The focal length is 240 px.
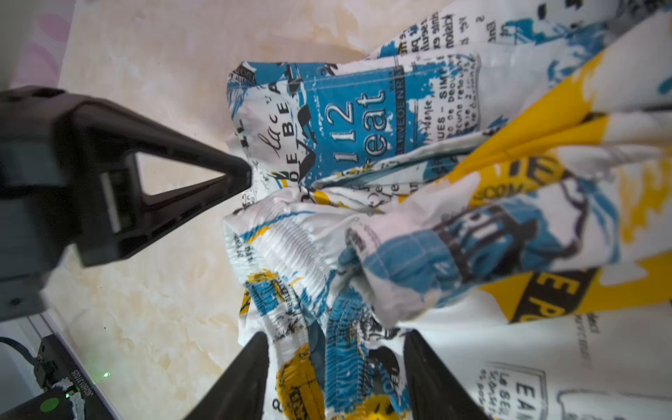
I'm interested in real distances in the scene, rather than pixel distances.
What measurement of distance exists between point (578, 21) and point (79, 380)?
0.591 meters

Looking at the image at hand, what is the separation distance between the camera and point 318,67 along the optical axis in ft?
0.501

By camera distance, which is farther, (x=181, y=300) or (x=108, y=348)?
(x=108, y=348)

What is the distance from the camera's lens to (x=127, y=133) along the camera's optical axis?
0.342 ft

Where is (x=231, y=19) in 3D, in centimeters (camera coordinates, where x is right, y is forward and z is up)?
(-9.4, 21.7, 16.4)

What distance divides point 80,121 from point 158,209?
5.2cm

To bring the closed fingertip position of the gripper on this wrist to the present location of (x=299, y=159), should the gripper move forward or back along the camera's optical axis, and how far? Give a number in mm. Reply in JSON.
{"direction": "forward", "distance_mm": 72}

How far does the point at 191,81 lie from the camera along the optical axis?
0.777ft

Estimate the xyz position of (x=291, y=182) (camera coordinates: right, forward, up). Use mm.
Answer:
(-31, 172, 18)

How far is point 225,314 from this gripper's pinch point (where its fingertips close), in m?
0.179

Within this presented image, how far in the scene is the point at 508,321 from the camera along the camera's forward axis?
11.4 centimetres

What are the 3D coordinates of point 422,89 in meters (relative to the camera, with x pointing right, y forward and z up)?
(0.052, 0.136, 0.065)

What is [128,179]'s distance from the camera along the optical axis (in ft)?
0.367

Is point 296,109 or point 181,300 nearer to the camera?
point 296,109

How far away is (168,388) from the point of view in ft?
0.862

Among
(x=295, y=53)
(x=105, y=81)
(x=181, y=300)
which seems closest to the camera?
(x=295, y=53)

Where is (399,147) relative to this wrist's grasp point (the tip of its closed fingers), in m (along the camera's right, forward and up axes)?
(0.042, 0.051, 0.086)

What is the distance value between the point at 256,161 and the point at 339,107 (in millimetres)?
72

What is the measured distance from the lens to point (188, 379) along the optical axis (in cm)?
25.1

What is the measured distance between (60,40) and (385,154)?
465mm

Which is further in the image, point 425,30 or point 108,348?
point 108,348

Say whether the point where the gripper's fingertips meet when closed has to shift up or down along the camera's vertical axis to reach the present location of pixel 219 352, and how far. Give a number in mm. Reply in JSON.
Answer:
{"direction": "down", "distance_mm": 84}

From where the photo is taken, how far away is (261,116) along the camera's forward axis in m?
0.163

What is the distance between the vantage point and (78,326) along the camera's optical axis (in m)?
0.324

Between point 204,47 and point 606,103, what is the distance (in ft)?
0.944

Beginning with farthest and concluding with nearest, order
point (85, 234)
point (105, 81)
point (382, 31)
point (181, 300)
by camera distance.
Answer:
1. point (105, 81)
2. point (181, 300)
3. point (382, 31)
4. point (85, 234)

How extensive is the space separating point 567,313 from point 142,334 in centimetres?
38.2
